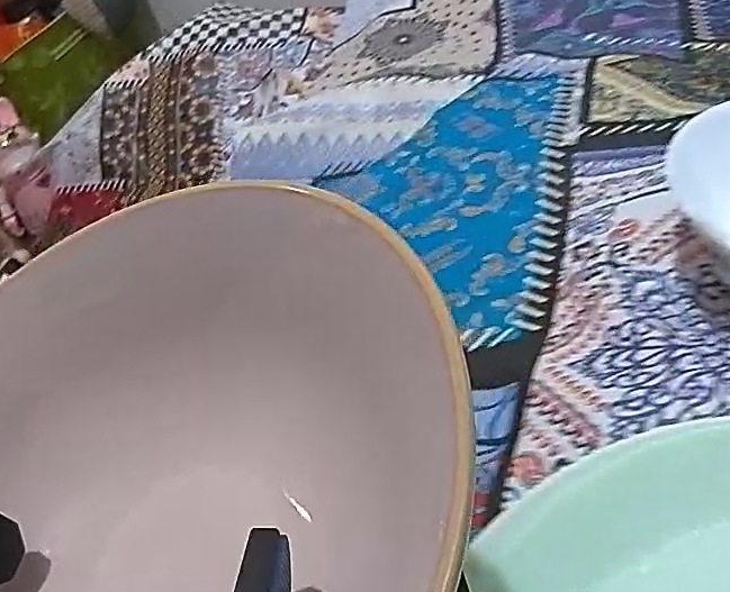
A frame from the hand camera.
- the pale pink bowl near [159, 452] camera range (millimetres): 157
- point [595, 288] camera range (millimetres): 298
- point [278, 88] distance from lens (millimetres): 873
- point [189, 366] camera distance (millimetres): 156
